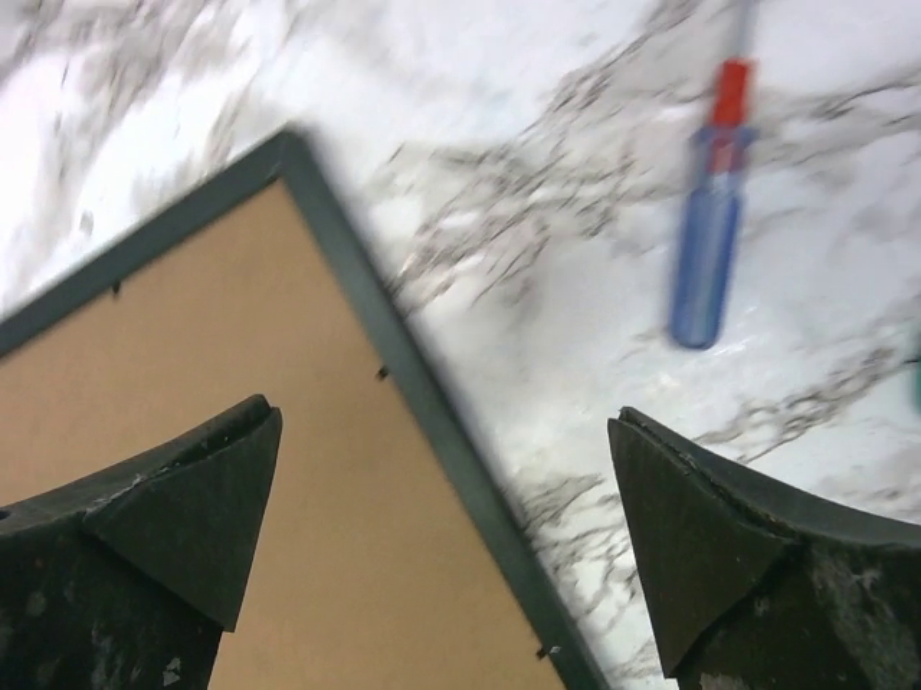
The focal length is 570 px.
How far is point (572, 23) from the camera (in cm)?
21.3
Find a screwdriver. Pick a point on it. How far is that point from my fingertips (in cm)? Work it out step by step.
Where the fingertips would meet: pixel (442, 423), depth ≈ 14.9 cm
Screwdriver: pixel (711, 219), depth ≈ 20.7 cm
Forward = object depth − fingertip depth = 20.7 − 14.9 = 5.8 cm
Right of the fingertips ≈ 9.7 cm
Down from the fingertips ≈ -6.8 cm
Straight-line distance = √(forward² + right² + down²) = √(5.8² + 9.7² + (-6.8)²) = 13.2 cm
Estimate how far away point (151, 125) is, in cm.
24.8
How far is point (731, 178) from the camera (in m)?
0.205
